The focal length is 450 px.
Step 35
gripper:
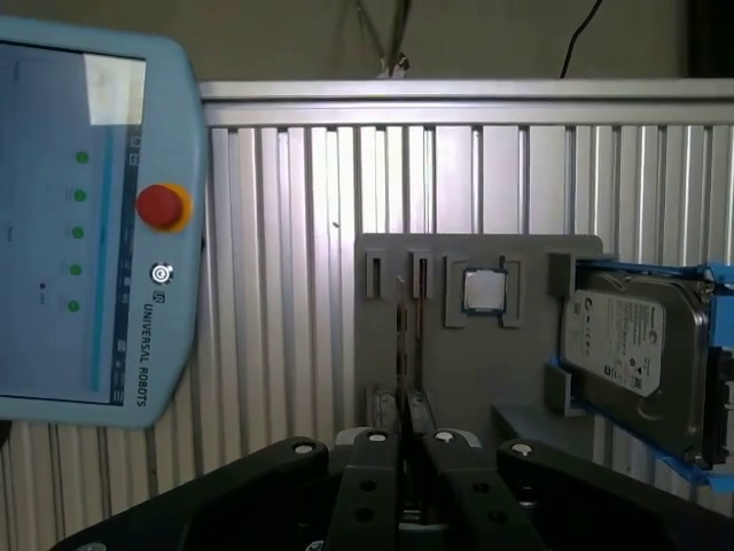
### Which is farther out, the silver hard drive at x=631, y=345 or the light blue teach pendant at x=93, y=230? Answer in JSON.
{"value": "light blue teach pendant"}

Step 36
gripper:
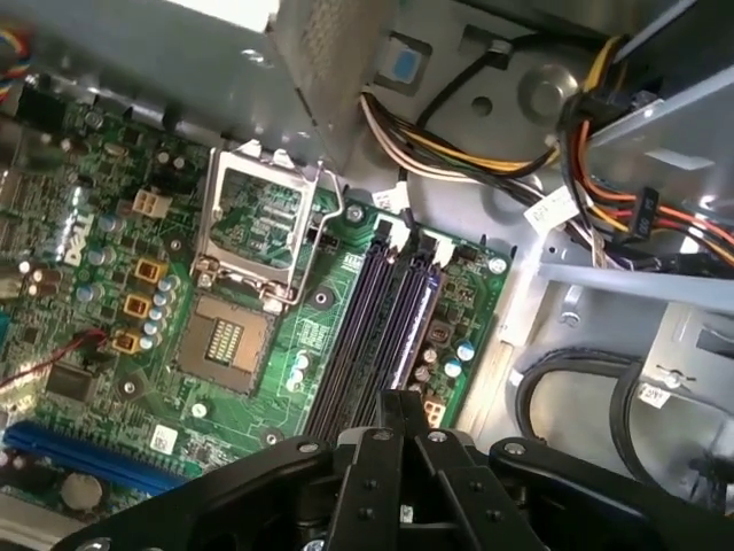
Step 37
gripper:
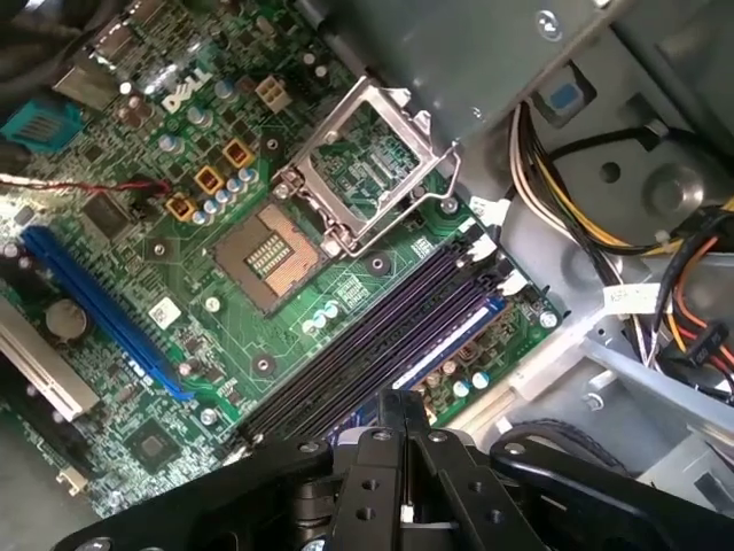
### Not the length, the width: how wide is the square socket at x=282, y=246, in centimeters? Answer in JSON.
{"value_cm": 3.9}

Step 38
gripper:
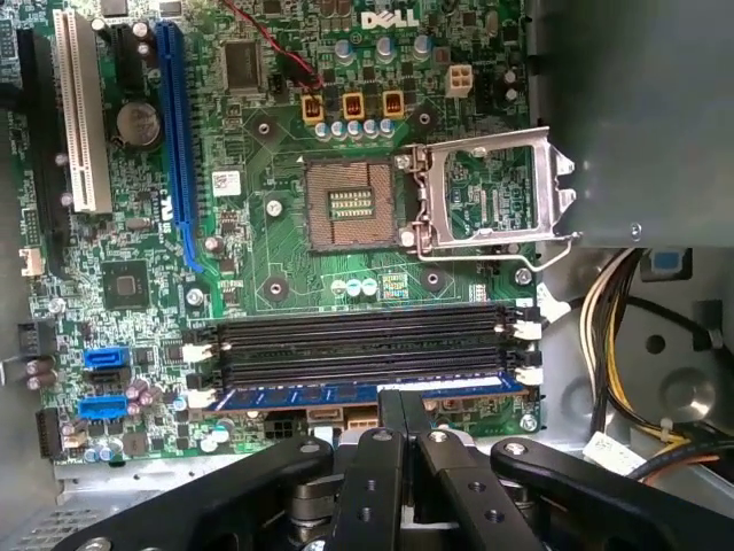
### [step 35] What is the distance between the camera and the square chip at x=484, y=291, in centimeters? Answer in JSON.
{"value_cm": 36.2}

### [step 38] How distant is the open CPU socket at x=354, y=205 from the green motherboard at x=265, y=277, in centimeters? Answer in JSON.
{"value_cm": 5.4}

